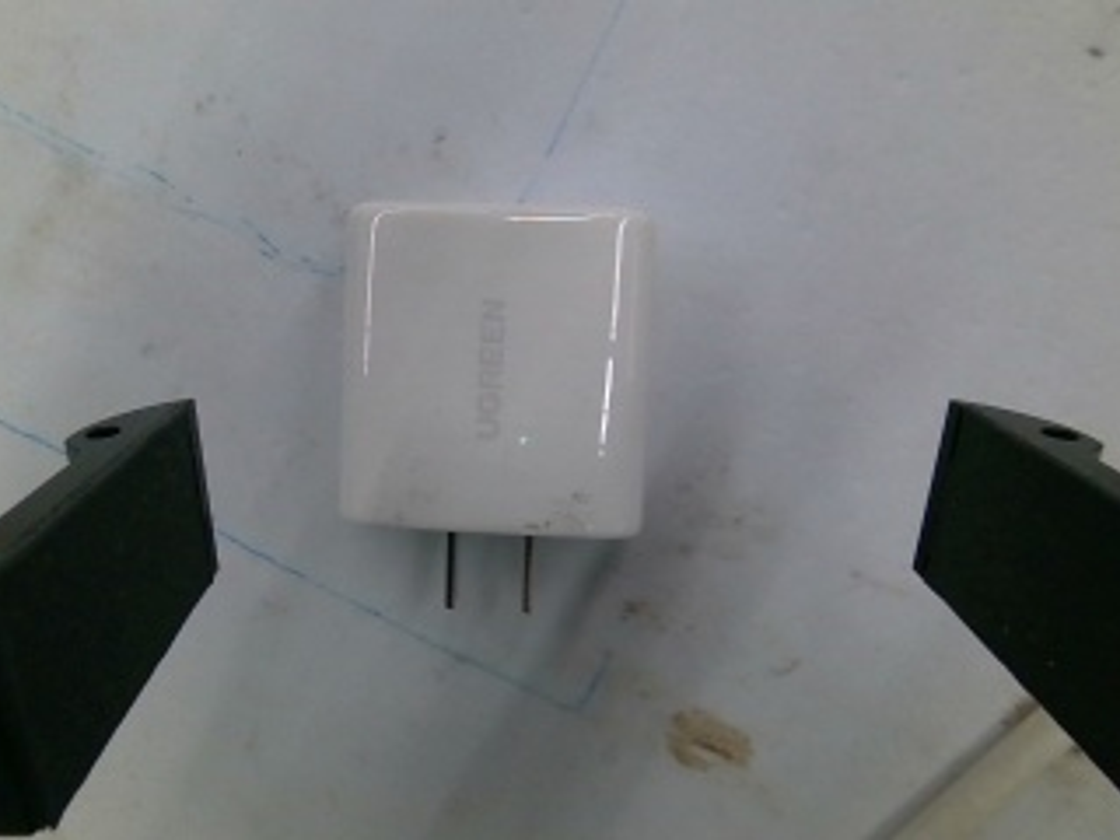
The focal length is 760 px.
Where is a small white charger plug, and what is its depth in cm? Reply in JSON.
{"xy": [495, 372], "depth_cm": 11.3}
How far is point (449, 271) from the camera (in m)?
0.114
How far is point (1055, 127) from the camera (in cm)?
13.0
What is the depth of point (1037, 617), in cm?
8.0
